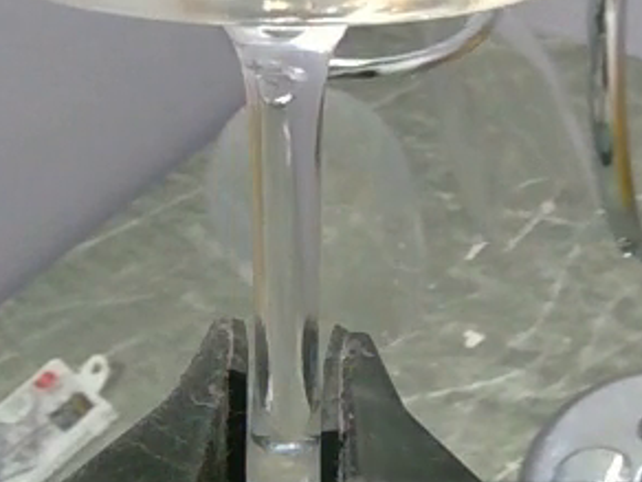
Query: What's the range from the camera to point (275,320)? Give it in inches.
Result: 4.9 in.
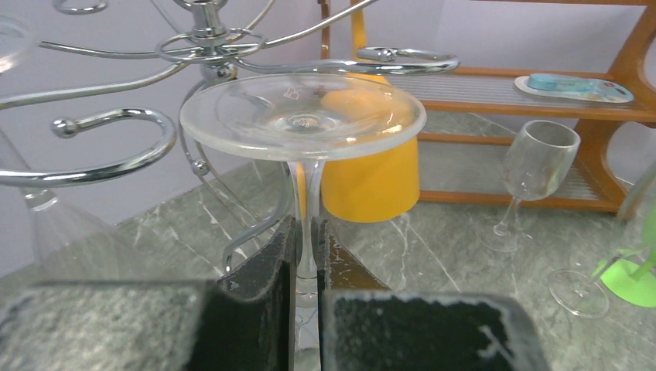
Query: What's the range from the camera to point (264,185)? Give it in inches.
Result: 22.5 in.
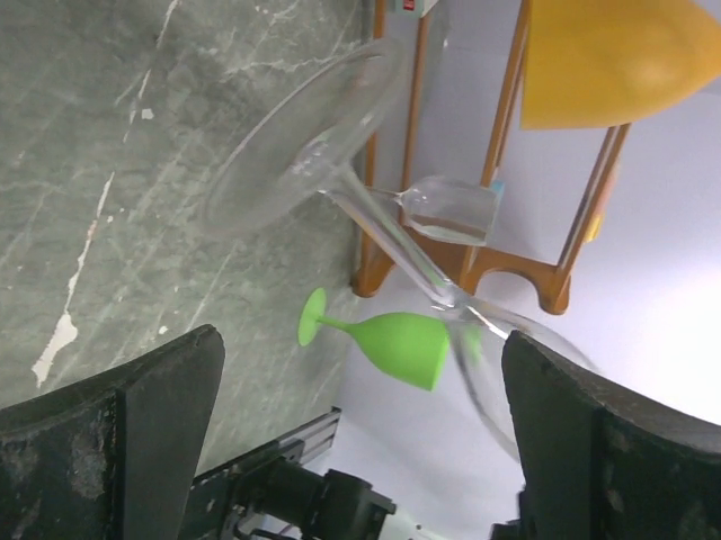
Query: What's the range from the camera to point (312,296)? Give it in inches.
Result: 22.8 in.
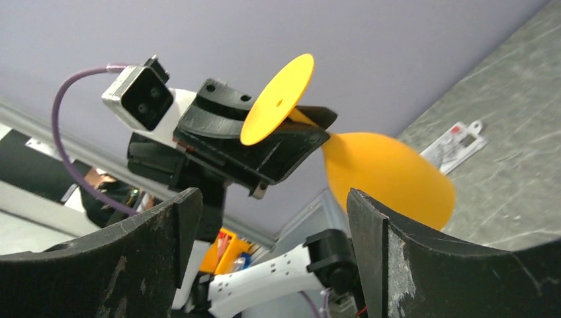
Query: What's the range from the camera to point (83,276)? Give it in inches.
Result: 2.4 in.
